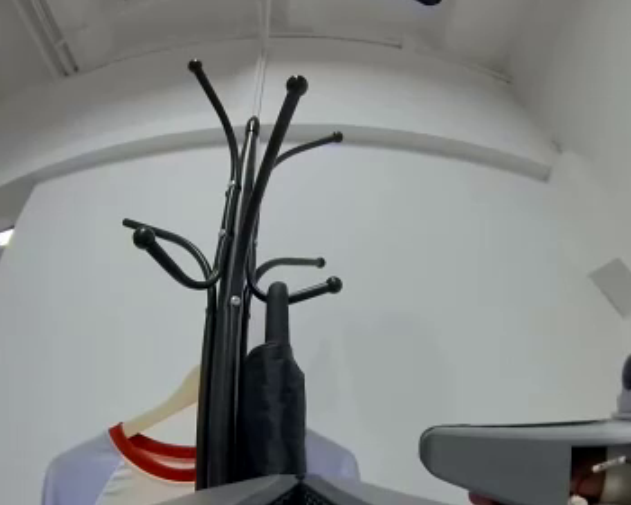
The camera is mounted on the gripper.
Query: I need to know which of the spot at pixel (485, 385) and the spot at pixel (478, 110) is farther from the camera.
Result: the spot at pixel (478, 110)
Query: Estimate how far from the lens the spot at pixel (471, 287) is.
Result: 74.1cm
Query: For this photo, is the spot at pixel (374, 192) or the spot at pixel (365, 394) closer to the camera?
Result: the spot at pixel (365, 394)
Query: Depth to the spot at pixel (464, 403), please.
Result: 54.8cm
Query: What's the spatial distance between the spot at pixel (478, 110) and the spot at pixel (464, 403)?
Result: 133.6cm
